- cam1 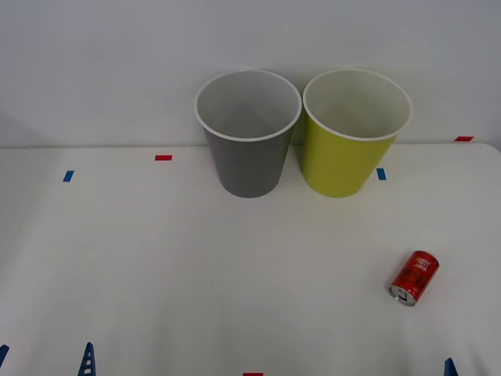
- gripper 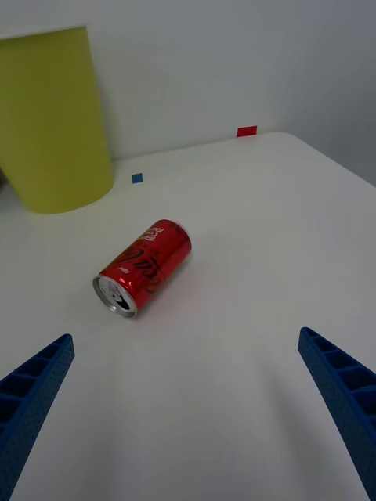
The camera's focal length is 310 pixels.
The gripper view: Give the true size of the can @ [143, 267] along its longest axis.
112 millimetres

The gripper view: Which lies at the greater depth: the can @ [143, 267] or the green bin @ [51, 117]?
The green bin

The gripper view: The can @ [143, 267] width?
50 millimetres

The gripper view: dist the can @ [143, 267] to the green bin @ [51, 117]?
253 millimetres

